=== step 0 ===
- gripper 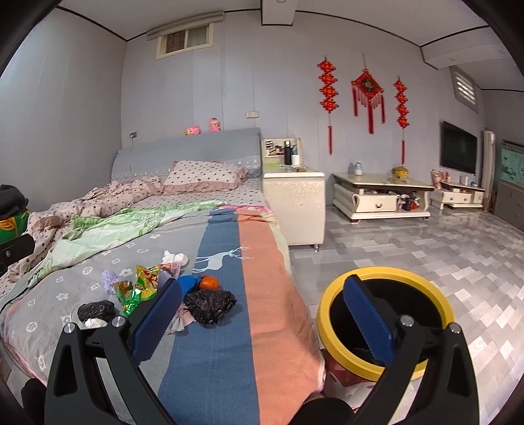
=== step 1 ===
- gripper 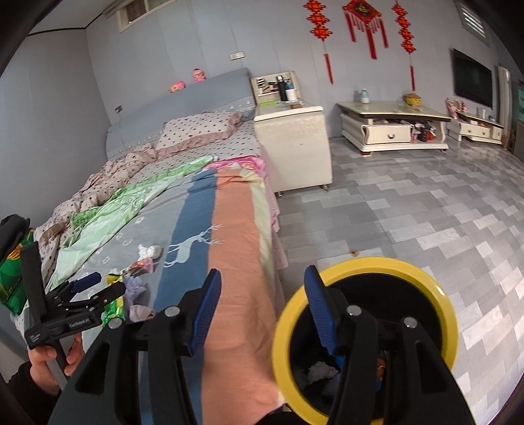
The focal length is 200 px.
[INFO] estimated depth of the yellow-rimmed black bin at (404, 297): 0.26 metres
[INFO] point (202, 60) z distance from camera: 1.65 metres
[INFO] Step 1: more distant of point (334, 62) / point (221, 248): point (334, 62)
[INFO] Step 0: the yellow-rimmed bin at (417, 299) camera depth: 0.31 metres
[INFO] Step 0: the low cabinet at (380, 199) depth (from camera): 1.93 metres
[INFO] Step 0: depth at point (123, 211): 1.16 metres
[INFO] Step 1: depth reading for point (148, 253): 0.46 metres
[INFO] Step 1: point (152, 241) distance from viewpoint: 0.55 metres
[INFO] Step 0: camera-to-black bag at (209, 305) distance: 0.31 metres
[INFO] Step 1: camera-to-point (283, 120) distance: 1.13 metres
